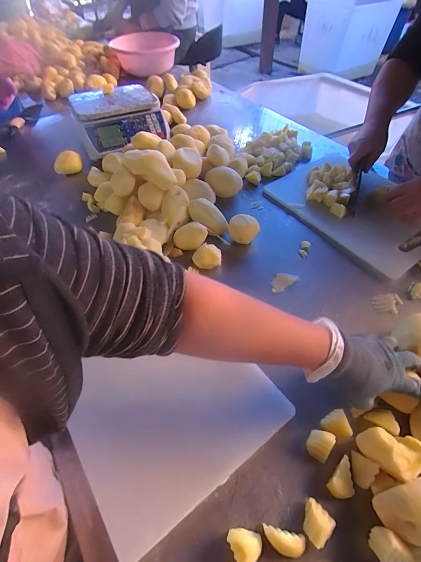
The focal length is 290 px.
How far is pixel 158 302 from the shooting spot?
0.765 feet

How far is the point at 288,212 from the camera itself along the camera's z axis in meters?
0.641

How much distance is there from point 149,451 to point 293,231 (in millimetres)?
473

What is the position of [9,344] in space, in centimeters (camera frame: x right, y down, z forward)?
(-11.0, 3.4, 15.7)

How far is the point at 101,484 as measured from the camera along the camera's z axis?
342 millimetres

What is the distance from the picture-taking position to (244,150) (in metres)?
0.786

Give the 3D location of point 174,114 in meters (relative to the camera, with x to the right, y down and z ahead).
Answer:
(-0.118, -0.537, 0.935)

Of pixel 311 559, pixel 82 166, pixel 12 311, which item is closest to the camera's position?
pixel 12 311

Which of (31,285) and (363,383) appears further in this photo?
(363,383)

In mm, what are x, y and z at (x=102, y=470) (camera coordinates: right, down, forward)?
(-131, 230, 351)

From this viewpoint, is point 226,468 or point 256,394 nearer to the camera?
point 226,468

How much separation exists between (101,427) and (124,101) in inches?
34.07

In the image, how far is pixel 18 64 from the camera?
0.750 metres

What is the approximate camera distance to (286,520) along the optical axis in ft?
1.047

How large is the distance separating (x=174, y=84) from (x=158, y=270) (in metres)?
1.072

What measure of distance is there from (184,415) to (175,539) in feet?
0.404

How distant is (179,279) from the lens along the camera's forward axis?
0.869 feet

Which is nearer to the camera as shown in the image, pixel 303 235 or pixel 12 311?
pixel 12 311

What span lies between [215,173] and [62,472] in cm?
60.3

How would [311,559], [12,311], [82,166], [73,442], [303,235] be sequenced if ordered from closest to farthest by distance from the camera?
[12,311], [311,559], [73,442], [303,235], [82,166]

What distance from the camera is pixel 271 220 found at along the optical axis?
0.633 metres

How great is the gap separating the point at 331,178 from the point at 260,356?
52.8cm

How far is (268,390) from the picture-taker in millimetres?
387
